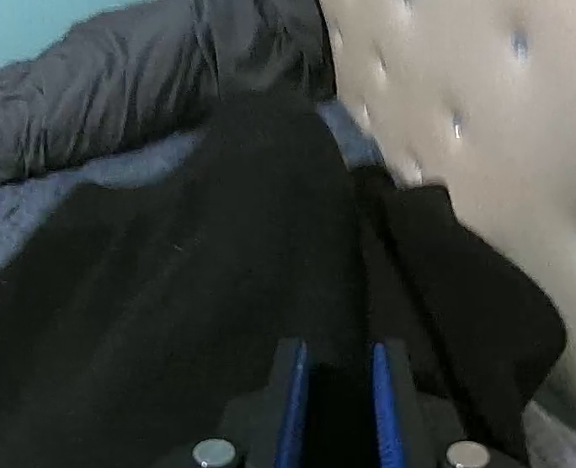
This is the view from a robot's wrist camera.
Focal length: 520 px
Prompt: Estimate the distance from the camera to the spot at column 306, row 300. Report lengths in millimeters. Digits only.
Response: 139

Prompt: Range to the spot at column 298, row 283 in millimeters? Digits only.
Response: 145

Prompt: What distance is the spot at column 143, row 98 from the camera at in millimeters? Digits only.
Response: 864

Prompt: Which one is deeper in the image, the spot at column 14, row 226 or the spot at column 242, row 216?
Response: spot at column 14, row 226

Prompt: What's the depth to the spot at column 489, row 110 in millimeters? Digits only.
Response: 368

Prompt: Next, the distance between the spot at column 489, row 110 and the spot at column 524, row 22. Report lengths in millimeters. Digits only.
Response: 88

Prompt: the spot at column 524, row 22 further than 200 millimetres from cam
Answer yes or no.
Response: yes

